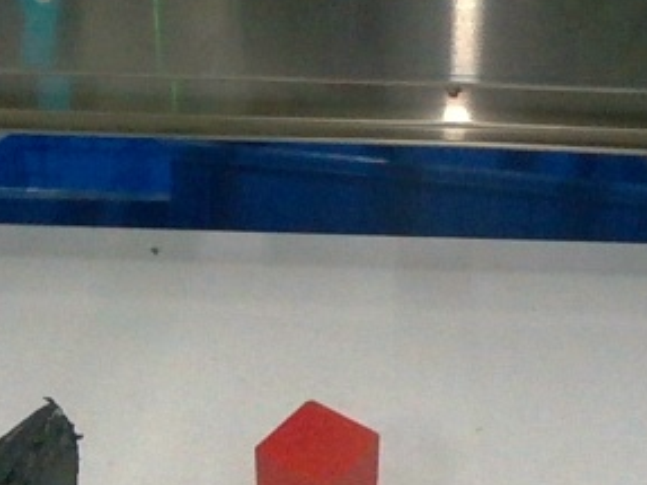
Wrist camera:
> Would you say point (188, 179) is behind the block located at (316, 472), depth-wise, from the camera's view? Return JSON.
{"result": true}
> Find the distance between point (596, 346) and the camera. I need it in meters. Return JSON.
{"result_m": 0.456}
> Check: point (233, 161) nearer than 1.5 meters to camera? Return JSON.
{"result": true}
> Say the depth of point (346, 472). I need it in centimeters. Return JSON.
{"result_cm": 33.7}
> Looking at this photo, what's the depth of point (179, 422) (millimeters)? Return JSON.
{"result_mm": 406}
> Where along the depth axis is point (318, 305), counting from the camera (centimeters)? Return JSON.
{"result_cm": 48.7}
